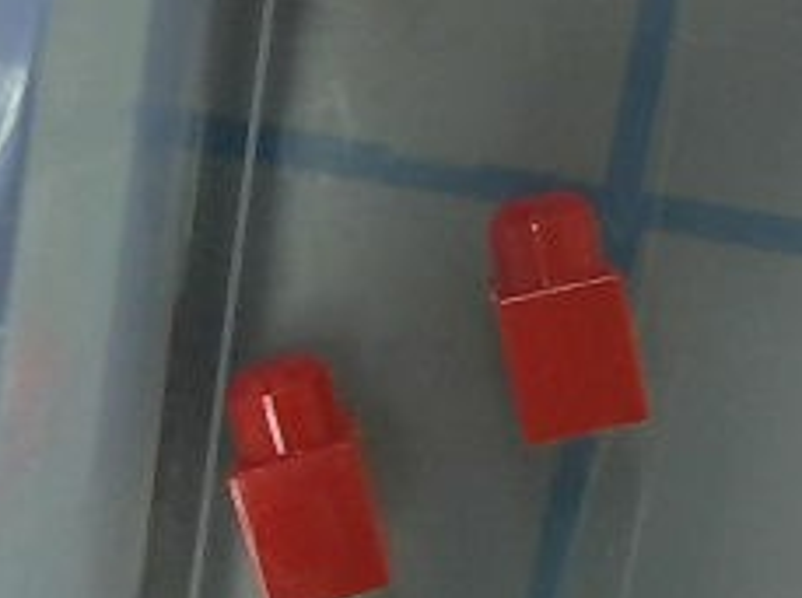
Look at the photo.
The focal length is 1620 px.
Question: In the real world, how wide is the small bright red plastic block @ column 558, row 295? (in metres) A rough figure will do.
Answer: Best guess: 0.03 metres.

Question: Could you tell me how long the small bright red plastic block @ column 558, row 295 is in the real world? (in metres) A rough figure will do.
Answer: It measures roughly 0.06 metres.

